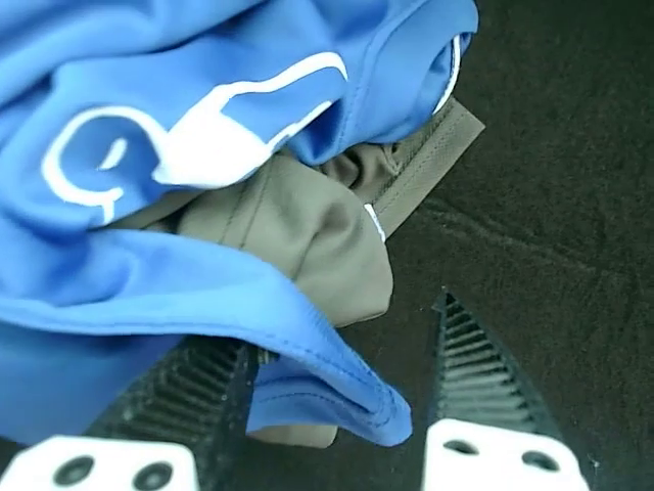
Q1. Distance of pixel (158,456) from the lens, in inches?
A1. 2.9 inches.

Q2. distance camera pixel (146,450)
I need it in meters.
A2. 0.074 meters.

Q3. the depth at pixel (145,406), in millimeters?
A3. 87 millimeters.

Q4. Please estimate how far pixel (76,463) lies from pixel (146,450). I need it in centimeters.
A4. 1.1 centimeters.

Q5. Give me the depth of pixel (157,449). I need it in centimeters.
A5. 7.4 centimeters.

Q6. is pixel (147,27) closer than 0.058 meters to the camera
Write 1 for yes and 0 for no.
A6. 0

